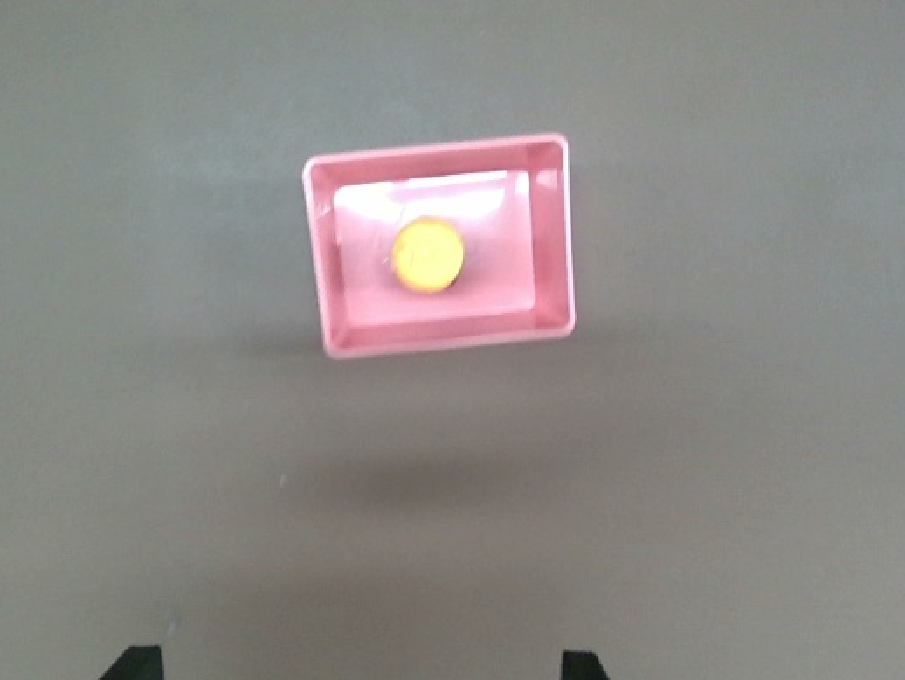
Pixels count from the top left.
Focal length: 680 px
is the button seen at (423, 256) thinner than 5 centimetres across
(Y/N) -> Y.
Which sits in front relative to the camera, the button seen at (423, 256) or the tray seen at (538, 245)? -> The button is closer to the camera.
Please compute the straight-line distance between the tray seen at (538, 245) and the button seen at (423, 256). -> Roughly 10.3 centimetres.
